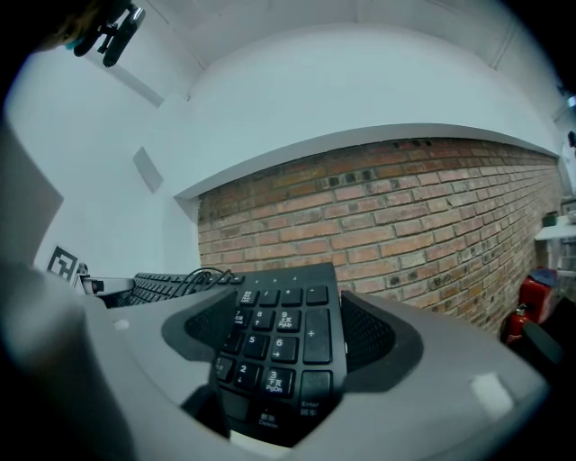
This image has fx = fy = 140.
- Distance from camera to point (407,259) minus distance to the keyboard located at (279,342): what is it, in centimetres?
- 32.1 centimeters
- How much is the distance from point (295,205) to the keyboard located at (279,342), in centimetres?
- 48.7 centimeters
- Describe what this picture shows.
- A wide-angle view from a gripper shows a black keyboard up close between its fingers, in a room with white walls and a stretch of exposed masonry.
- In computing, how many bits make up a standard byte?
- A standard byte is made up of eight bits.
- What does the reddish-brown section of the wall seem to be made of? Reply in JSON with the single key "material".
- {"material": "brick"}
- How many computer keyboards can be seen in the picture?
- There is one keyboard.
